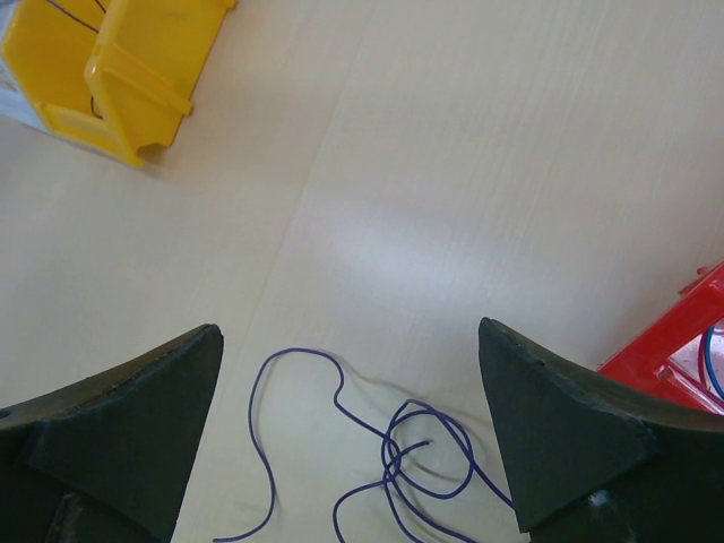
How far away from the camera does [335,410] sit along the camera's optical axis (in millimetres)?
244

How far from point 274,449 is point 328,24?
0.889ft

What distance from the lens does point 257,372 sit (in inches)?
10.66

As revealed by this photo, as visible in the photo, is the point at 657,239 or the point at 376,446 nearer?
the point at 657,239

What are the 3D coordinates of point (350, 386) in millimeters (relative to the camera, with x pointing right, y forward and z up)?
(-8, 243, -61)

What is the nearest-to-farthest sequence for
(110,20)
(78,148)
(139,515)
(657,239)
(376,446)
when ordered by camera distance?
(139,515) < (657,239) < (376,446) < (110,20) < (78,148)

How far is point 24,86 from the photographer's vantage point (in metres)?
0.331

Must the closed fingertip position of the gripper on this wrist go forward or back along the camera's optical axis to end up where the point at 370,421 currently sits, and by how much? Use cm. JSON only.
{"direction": "forward", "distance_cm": 8.6}

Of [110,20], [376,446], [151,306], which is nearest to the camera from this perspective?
[376,446]

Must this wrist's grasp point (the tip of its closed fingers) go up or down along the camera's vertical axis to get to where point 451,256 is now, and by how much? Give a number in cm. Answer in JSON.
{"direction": "up", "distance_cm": 2.9}

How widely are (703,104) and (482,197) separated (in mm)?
101

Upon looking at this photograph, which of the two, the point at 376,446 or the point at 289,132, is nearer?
the point at 376,446

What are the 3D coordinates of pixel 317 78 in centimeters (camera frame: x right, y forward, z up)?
(-3.1, 29.0, 12.8)

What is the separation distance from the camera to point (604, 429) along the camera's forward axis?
7.1cm

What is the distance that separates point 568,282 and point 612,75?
102 mm

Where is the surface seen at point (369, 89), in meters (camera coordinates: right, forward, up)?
(0.003, 0.271, 0.112)

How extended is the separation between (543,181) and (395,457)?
15.6 cm

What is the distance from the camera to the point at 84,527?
0.077 m

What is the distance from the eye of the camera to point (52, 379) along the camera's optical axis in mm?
354

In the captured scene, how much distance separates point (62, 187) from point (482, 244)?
0.375 meters

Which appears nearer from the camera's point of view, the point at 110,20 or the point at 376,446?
the point at 376,446

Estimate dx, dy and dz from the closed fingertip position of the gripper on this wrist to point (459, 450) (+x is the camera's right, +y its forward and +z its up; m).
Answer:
(0.051, 0.063, -0.065)

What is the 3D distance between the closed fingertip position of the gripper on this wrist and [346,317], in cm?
10.2

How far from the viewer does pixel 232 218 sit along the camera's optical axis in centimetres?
30.1

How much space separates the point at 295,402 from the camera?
256 millimetres

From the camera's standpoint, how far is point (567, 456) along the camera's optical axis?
85 millimetres

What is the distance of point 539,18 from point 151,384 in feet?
0.821
